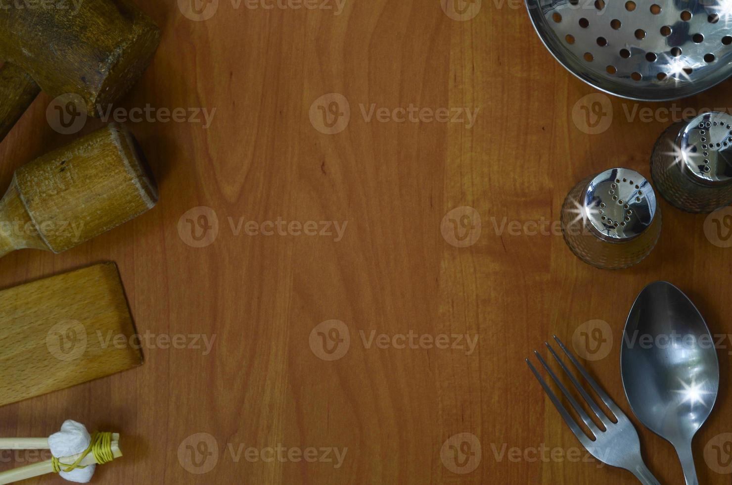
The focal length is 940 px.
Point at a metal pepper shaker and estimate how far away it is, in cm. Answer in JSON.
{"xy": [611, 219], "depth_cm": 37.9}
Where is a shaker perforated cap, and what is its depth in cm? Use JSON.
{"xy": [619, 204], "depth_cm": 38.0}
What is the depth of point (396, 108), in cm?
42.6
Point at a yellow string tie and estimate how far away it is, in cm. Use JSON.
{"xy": [94, 448], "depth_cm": 40.0}
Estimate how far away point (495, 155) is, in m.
0.423
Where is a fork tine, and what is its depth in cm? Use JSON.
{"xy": [561, 410], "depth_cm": 40.4}
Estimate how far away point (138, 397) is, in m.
0.416
